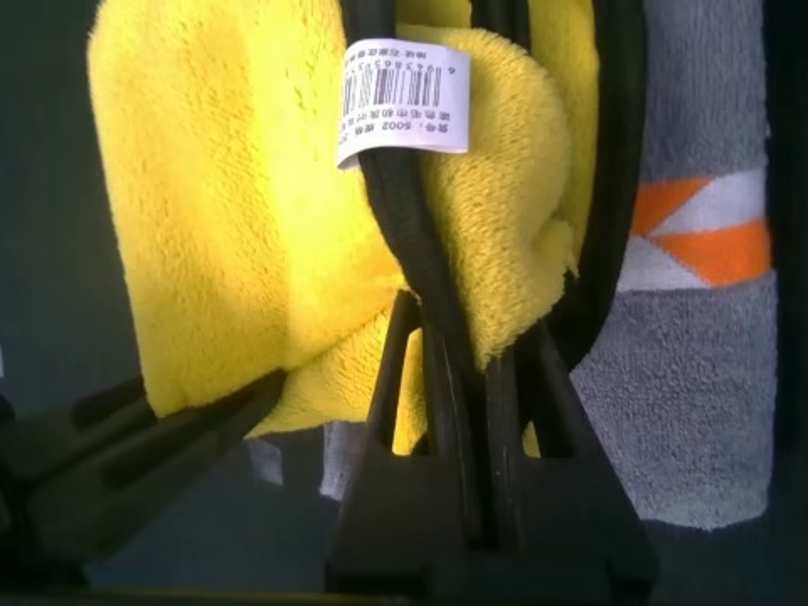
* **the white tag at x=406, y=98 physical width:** 20 millimeters
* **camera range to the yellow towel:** 130 millimeters
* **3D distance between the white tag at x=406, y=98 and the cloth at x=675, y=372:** 144 millimeters
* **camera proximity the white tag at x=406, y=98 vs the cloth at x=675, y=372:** the white tag
